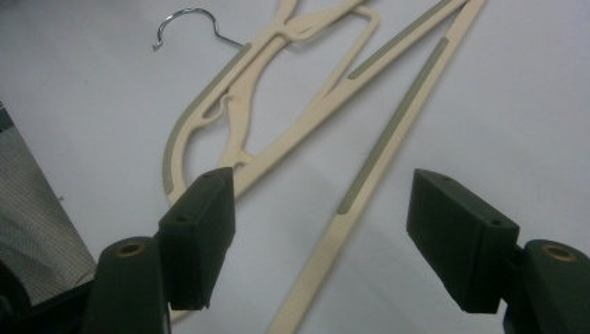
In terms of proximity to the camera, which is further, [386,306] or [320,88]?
[320,88]

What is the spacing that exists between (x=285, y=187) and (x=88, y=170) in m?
0.130

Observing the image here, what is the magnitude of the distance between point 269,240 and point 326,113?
87 mm

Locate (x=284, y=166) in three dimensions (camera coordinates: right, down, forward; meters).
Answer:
(-0.006, 0.000, 0.185)

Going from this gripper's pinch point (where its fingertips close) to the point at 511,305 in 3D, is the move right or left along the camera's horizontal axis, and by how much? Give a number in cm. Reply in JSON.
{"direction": "right", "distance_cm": 3.8}

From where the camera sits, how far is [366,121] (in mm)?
194

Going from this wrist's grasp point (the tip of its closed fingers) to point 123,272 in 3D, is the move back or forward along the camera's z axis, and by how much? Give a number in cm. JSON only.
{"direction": "back", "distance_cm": 5.6}

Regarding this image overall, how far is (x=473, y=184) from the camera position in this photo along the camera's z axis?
172 mm

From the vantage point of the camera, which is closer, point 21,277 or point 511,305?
point 511,305

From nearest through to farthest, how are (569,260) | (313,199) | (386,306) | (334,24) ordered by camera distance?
(569,260) → (386,306) → (313,199) → (334,24)

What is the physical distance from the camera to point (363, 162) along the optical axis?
18.3 cm

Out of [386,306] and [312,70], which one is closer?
[386,306]

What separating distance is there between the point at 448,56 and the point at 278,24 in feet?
0.410

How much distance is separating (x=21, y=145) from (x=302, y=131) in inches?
9.10

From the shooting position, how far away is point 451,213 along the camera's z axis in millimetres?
77

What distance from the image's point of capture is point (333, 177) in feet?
0.590

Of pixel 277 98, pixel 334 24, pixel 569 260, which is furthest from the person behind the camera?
pixel 334 24

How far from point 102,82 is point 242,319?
0.197m

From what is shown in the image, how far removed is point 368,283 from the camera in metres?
0.154

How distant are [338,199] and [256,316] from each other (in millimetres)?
75

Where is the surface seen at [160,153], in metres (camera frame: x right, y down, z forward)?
(-0.087, -0.009, 0.196)

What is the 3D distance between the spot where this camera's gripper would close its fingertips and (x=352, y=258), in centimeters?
6.7

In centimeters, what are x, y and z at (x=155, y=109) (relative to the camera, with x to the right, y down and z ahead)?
(-9.8, -4.0, 21.1)

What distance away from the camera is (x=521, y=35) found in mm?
216

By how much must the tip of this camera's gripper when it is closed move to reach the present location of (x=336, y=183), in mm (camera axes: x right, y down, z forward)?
(16, 3, 66)

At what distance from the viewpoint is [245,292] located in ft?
0.513

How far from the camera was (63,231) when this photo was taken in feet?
0.708
